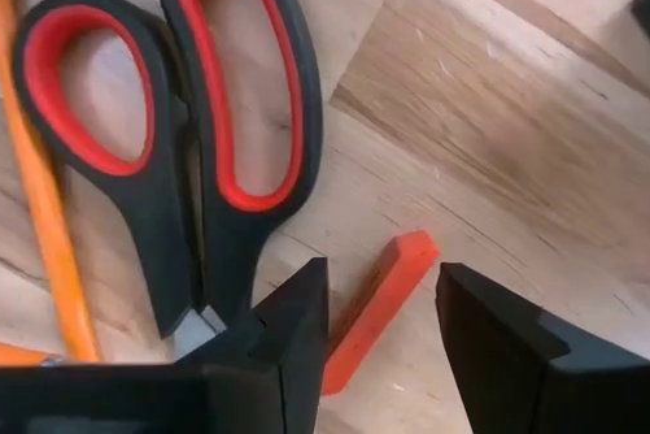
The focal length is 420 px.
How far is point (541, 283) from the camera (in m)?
0.116
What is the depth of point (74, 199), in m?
0.115
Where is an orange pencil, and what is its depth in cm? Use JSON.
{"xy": [30, 161], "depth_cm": 11.0}
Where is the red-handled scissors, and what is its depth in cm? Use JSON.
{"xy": [184, 135], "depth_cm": 10.9}
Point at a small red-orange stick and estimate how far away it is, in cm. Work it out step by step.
Pixel: (378, 306)
Endpoints: (356, 300), (389, 323)
Size in pixels = √((389 - 356)² + (323 - 300)²) = 40 px
True size ≈ 1.1 cm
Depth = focal length × true size / size in pixels = 420 × 1.1 / 40 = 11.6 cm
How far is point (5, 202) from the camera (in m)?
0.116
